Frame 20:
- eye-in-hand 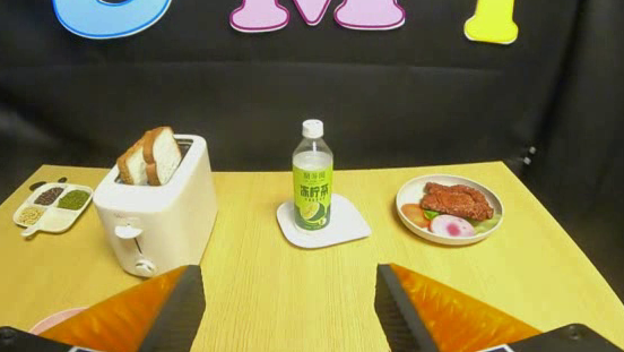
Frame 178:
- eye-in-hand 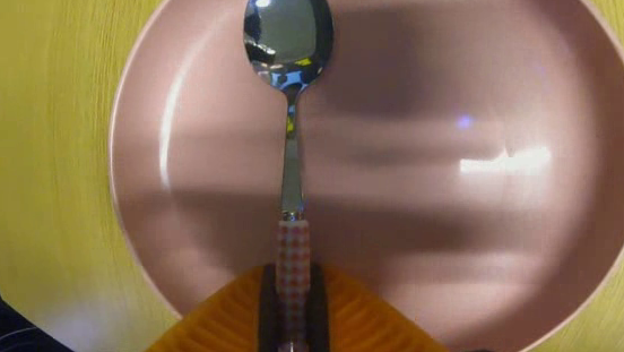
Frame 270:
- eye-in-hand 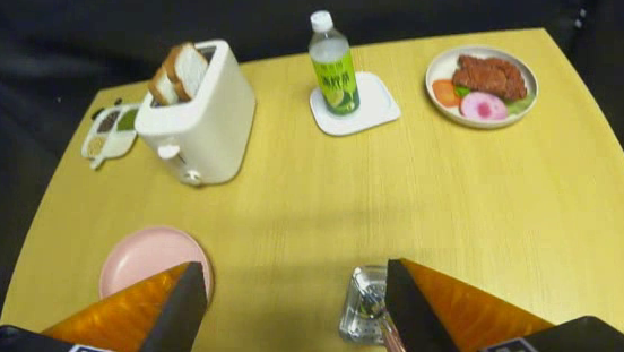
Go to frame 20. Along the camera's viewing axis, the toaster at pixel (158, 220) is forty-three centimetres out.
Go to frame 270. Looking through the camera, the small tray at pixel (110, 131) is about seventy-five centimetres away.
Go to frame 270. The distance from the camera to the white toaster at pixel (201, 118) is forty-nine centimetres.
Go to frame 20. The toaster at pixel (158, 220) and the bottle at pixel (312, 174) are twenty-three centimetres apart.
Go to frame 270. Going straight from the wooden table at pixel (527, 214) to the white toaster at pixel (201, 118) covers forty-seven centimetres.
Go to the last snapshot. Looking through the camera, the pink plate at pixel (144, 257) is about fifty-four centimetres away.
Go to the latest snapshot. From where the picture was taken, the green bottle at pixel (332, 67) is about fifty-one centimetres away.
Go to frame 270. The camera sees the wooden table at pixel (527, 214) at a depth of forty-four centimetres.
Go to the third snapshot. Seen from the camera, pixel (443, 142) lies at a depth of fifty-five centimetres.
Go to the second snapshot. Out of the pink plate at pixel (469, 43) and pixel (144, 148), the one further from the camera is pixel (144, 148).
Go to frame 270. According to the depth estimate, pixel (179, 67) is fifty-two centimetres from the camera.
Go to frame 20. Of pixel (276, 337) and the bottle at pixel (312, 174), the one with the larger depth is the bottle at pixel (312, 174).
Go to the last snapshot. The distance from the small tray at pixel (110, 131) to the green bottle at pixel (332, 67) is fifty-five centimetres.
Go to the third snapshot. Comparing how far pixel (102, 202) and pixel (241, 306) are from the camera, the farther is pixel (102, 202).
